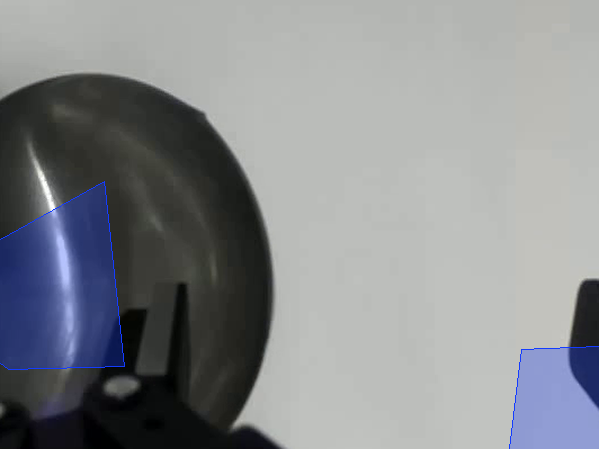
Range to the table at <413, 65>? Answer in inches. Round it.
15
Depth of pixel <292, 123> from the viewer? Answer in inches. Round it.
12
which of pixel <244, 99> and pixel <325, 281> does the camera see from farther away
pixel <325, 281>
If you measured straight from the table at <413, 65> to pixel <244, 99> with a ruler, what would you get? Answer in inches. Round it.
5
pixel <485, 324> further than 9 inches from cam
yes
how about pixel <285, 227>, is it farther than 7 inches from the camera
yes
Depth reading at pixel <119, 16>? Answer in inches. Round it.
9
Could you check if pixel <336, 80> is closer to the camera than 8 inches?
no
